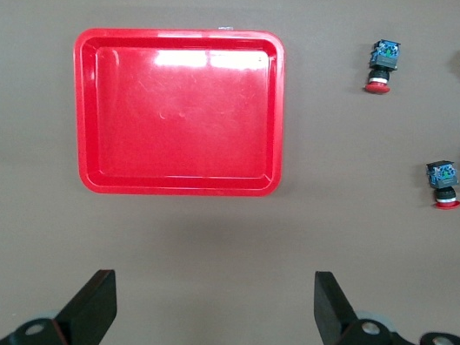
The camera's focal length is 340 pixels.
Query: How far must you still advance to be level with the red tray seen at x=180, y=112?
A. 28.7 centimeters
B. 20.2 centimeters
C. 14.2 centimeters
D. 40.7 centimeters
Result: D. 40.7 centimeters
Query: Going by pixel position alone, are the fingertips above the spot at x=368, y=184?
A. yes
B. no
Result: B. no
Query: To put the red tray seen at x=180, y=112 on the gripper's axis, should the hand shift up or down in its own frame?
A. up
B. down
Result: A. up
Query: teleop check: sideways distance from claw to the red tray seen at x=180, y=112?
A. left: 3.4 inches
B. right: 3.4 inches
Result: A. left: 3.4 inches
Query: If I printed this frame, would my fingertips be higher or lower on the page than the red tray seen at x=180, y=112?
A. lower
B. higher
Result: A. lower
